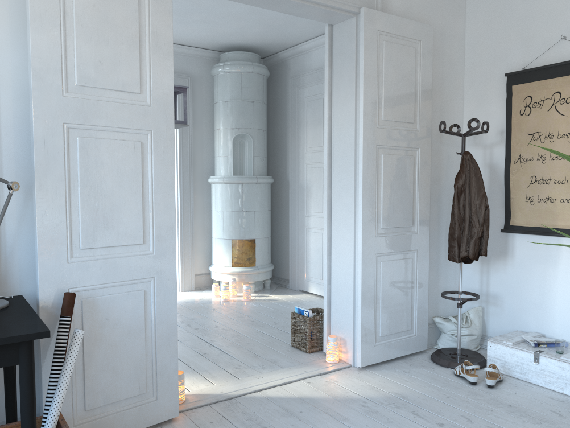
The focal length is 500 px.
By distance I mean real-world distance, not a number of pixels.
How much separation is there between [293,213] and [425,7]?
286 centimetres

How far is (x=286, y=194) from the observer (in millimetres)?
6147

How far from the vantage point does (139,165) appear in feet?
7.91

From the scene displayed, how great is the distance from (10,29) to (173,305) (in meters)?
1.45

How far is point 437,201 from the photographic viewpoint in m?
3.82

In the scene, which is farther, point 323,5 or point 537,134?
point 537,134

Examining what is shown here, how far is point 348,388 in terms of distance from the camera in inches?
119

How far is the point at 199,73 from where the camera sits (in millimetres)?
5945

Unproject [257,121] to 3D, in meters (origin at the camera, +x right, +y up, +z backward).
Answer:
(-0.31, 1.05, -5.75)

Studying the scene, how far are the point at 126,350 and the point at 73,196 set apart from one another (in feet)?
2.54

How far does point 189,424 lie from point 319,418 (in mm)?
676

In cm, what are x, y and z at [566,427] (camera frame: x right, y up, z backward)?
(142, -108, -253)

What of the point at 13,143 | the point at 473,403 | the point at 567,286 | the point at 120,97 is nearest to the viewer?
the point at 13,143

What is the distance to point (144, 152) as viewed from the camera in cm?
244

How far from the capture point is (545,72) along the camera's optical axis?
11.1 ft

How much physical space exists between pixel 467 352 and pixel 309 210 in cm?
256

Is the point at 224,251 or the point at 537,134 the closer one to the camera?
the point at 537,134

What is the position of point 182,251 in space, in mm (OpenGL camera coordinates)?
(-1194, -434, -5856)

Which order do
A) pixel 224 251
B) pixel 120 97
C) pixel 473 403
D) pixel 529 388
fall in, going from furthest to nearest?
pixel 224 251 > pixel 529 388 > pixel 473 403 > pixel 120 97

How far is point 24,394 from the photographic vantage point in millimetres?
1598

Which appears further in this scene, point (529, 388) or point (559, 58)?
point (559, 58)

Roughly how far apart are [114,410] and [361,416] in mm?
1254

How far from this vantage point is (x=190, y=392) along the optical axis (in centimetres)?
294
